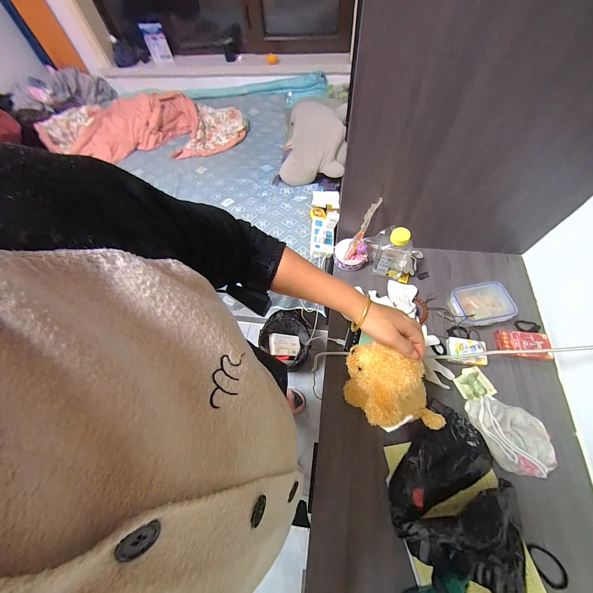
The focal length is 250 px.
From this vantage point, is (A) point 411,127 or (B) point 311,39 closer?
(A) point 411,127

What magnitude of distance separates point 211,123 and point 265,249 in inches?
68.97

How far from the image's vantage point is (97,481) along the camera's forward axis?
13.4 cm

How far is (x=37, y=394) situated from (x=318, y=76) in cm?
224.1

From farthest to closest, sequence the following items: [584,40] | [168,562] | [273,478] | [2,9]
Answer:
[2,9] > [584,40] > [273,478] > [168,562]

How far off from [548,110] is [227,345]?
615 millimetres

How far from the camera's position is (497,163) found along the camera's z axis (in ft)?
1.660

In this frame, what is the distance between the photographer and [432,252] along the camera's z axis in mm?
747

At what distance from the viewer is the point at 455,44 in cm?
36.5

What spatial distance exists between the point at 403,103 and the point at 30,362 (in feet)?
1.906

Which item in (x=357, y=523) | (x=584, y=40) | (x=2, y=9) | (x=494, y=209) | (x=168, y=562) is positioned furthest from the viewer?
(x=2, y=9)

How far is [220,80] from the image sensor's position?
192.3cm

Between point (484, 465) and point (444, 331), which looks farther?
point (444, 331)

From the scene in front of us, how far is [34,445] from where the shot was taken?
114mm

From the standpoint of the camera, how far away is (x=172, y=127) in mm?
1729

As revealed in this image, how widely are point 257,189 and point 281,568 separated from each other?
1744 millimetres

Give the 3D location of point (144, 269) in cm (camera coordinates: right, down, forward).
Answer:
(-10.2, -1.8, 17.1)

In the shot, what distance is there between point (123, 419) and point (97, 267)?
0.303 feet

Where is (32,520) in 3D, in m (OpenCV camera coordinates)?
(-0.111, 0.094, 0.107)

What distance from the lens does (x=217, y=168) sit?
151.2 centimetres

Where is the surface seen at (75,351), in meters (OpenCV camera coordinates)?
(-0.110, 0.027, 0.126)

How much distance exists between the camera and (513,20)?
13.20 inches

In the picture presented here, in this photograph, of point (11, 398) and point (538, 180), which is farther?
point (538, 180)
